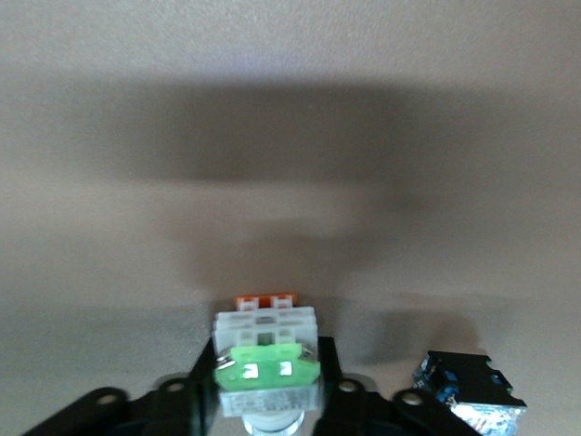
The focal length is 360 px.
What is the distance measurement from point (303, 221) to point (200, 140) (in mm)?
47

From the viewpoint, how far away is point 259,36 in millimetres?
107

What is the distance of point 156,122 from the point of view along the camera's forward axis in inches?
4.60

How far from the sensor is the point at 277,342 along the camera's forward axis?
0.130m

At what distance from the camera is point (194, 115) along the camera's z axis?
0.119 metres

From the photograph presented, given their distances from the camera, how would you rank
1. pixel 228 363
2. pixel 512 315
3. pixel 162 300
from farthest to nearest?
pixel 512 315, pixel 162 300, pixel 228 363

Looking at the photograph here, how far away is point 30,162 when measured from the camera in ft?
0.392

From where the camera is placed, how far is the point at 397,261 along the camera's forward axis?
150mm

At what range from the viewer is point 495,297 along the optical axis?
16.4cm

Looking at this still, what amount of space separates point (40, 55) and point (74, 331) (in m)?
0.109

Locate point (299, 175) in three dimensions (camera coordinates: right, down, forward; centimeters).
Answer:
(0.3, -1.5, 12.9)

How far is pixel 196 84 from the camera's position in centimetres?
11.2

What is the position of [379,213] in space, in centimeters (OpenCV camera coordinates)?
(3.5, -0.2, 14.0)

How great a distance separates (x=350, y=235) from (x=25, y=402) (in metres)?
0.173

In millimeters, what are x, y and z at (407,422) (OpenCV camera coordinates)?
(34, 59, 102)

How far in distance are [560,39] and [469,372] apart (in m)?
0.134

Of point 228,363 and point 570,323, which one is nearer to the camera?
point 228,363

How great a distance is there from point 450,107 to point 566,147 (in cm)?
5.1

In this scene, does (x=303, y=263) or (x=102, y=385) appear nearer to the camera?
(x=303, y=263)

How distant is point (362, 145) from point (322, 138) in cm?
1.5

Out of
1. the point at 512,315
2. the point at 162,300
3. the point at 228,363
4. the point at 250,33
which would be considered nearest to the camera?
the point at 250,33

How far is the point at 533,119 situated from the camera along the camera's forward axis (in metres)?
0.127

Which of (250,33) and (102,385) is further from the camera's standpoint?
(102,385)
